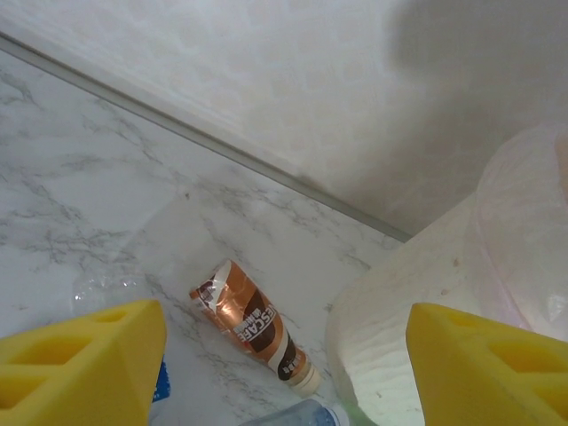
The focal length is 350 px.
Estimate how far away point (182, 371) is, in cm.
33.9
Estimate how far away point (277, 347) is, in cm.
34.9
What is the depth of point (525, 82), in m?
0.388
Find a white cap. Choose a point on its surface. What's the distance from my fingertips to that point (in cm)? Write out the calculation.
Where the fingertips would meet: at (286, 319), depth ≈ 9.5 cm
White cap: at (306, 388), depth ≈ 36.2 cm
Ahead = object depth − fingertip depth = 36.2 − 9.5 = 26.7 cm
Right of the fingertips ≈ 2.4 cm
Down from the fingertips ≈ 15.6 cm
Straight-line distance = √(ahead² + right² + down²) = √(26.7² + 2.4² + 15.6²) = 31.0 cm
